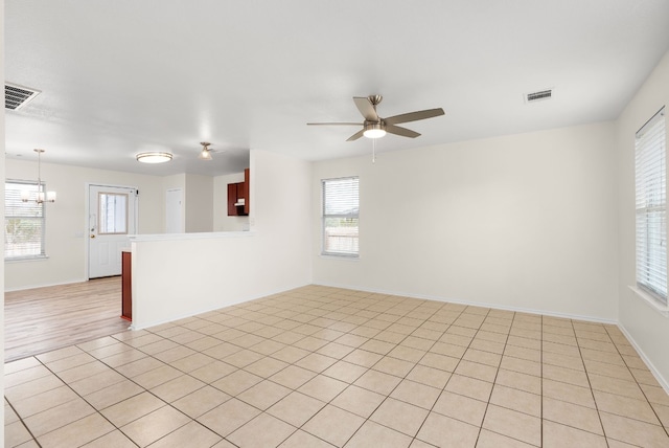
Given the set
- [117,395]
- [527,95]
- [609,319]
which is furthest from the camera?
[609,319]

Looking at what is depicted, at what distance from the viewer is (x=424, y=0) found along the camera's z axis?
181 cm

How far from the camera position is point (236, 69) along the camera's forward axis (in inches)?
103

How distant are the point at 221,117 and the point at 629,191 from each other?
4.59 metres

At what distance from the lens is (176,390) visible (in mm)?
2447

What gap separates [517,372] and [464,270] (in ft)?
7.37

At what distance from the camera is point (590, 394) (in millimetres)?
2367

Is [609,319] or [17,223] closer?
[609,319]

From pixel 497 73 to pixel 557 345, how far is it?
2.74 metres

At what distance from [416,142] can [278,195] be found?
256cm

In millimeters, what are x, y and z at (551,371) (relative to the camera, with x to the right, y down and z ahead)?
(1860, 1260, 2729)

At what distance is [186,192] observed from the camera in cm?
779

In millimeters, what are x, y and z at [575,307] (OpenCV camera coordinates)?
(3112, 1073, 4109)

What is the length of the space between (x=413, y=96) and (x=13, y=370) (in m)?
4.43

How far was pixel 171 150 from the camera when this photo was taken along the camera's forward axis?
17.9 ft

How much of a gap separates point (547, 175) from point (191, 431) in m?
4.76

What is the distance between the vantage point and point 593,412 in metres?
2.14

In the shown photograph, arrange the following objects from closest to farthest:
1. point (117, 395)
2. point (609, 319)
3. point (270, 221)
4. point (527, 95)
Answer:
1. point (117, 395)
2. point (527, 95)
3. point (609, 319)
4. point (270, 221)

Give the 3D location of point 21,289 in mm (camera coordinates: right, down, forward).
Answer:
(-5881, 1227, 5977)

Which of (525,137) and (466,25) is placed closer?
(466,25)

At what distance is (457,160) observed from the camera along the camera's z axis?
16.0ft

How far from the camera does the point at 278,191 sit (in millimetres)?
5793

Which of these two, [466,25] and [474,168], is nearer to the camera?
[466,25]
